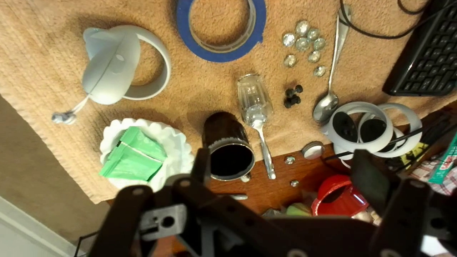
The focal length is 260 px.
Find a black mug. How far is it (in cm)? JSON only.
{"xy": [224, 136], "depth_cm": 35.9}
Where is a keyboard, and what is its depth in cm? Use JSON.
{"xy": [422, 76], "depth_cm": 41.8}
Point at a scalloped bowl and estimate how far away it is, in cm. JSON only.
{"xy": [175, 139], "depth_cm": 39.0}
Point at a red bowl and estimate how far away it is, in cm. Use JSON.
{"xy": [340, 201], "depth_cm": 60.8}
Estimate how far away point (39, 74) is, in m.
0.334
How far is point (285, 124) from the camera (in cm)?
45.2
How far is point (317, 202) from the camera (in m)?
0.539
